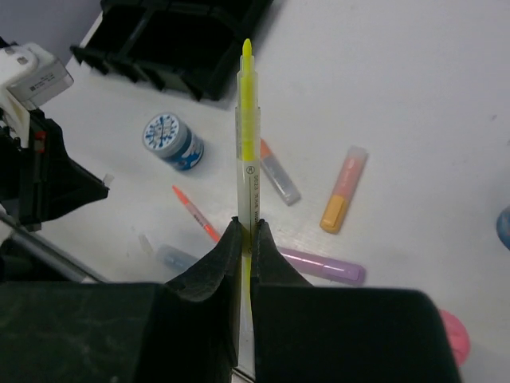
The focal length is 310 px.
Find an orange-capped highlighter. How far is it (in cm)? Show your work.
Location: (353, 167)
Edge pixels: (335, 186), (353, 193)
Span in the image = sqrt((353 - 335)^2 + (193 - 186)^2) = 19 px
Actual span: about 2.4 cm
Depth = focal length * actual span / span in the image = 310 * 2.4 / 19 = 39.2 cm
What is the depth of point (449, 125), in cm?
39.5
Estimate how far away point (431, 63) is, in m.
0.431
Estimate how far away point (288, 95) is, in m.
0.485
